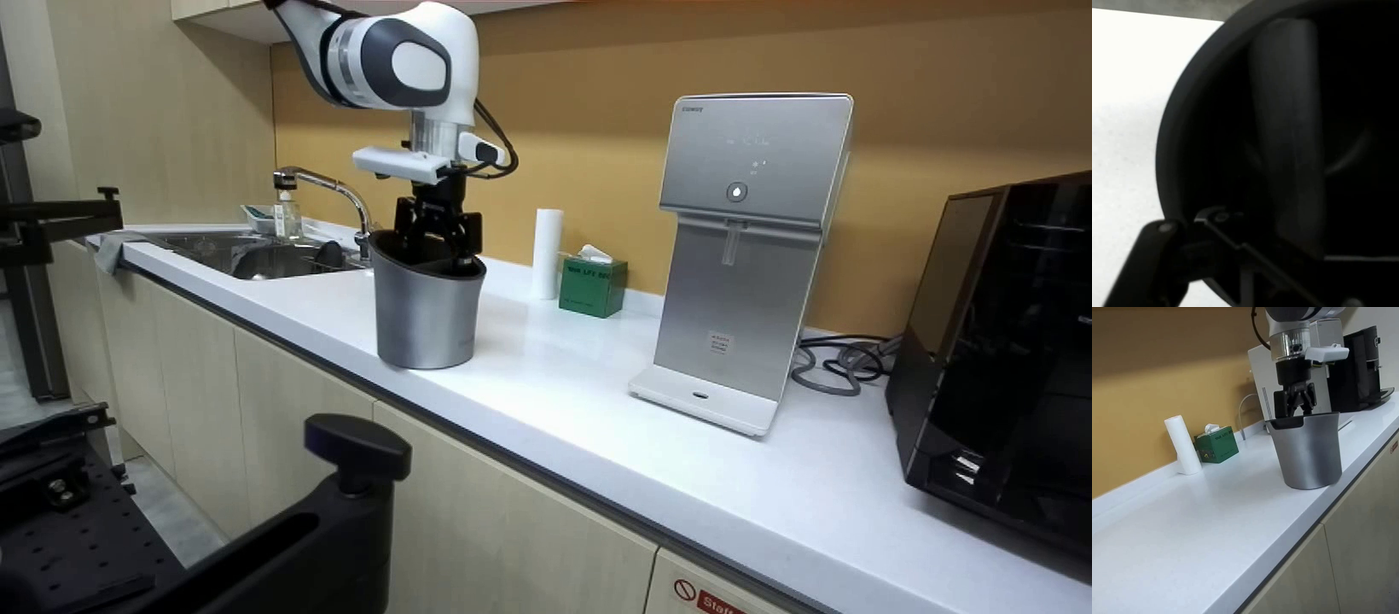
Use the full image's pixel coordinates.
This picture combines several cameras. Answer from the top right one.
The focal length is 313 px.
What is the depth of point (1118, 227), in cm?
30.5
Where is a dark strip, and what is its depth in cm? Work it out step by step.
Pixel: (1288, 106)
Edges: (1259, 141), (1321, 138)
Size in the image = sqrt((1321 - 1259)**2 + (141 - 138)**2) = 62 px
True size ~ 2.5 cm
Distance = focal length * true size / size in the image = 313 * 2.5 / 62 = 12.6 cm
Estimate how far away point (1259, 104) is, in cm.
12.1
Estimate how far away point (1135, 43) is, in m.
0.242
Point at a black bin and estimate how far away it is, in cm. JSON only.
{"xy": [1173, 128], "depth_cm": 13.4}
